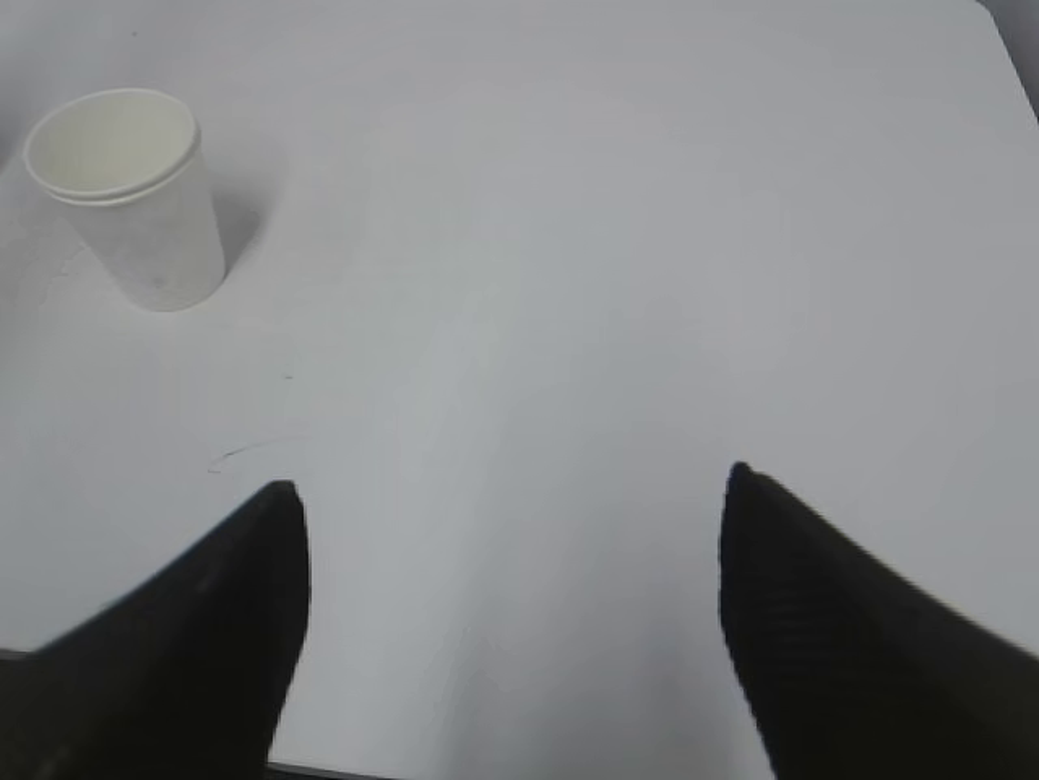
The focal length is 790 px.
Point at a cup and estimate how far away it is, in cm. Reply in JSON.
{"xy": [133, 195], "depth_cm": 34.9}
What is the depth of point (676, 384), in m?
0.397
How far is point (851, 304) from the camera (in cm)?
43.2
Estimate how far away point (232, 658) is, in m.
0.091
